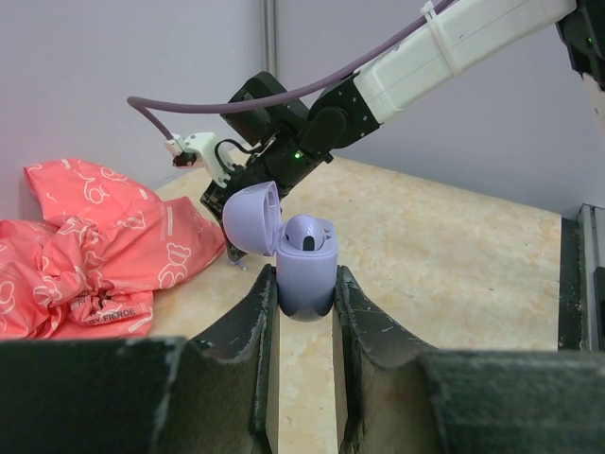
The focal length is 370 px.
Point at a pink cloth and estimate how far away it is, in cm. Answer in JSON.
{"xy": [82, 271], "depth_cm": 41.5}
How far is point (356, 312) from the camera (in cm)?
9.6
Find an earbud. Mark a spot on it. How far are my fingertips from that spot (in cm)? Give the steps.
Where the fingertips would meet: at (309, 275), depth ≈ 14.9 cm
Earbud: at (303, 231), depth ≈ 11.4 cm
Ahead = object depth − fingertip depth = 11.4 − 14.9 = -3.5 cm
Right of the fingertips ≈ -0.2 cm
Down from the fingertips ≈ -1.8 cm
Distance = √(ahead² + right² + down²) = √((-3.5)² + (-0.2)² + (-1.8)²) = 3.9 cm
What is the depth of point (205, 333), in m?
0.085
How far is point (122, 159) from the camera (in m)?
0.657
